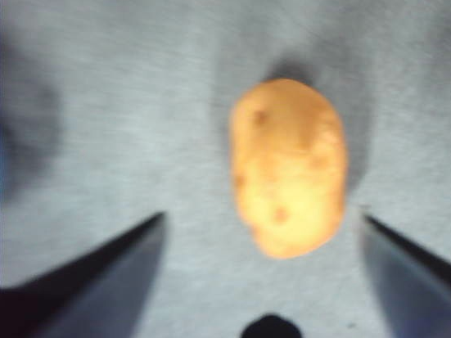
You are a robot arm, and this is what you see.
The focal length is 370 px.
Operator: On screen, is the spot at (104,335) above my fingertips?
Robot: no
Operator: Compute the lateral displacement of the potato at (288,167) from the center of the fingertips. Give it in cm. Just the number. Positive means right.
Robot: 1.0
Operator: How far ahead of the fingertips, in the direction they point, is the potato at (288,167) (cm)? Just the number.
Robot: 3.9
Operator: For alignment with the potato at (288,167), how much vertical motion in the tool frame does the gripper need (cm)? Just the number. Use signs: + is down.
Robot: -0.3
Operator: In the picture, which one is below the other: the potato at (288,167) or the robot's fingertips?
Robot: the robot's fingertips
